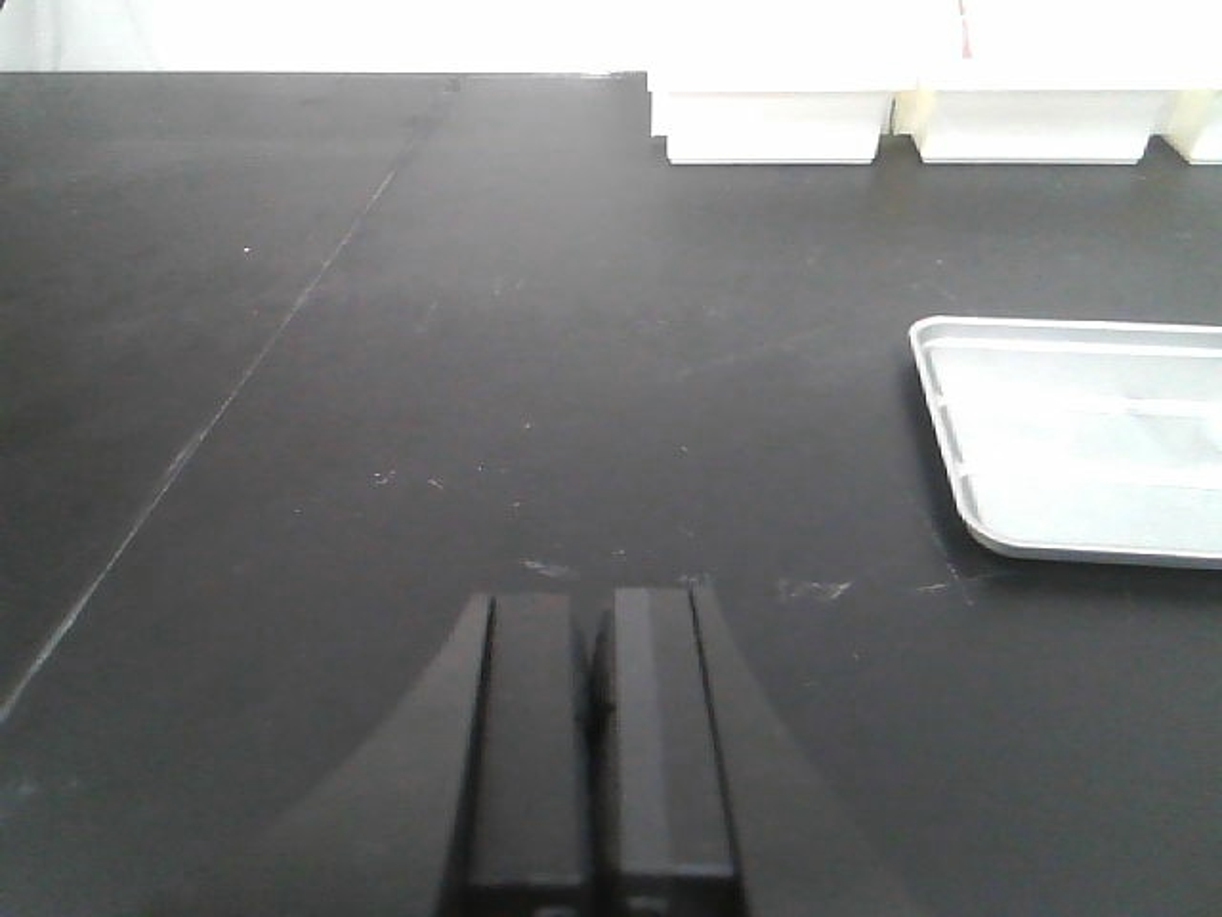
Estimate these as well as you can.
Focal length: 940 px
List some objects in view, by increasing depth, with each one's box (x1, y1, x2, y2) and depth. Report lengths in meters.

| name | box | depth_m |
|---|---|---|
| silver metal tray | [911, 317, 1222, 567] | 0.364 |
| white plastic bin | [895, 0, 1180, 164] | 0.532 |
| white plastic bin | [649, 0, 955, 162] | 0.560 |
| white plastic bin | [1165, 90, 1222, 164] | 0.577 |

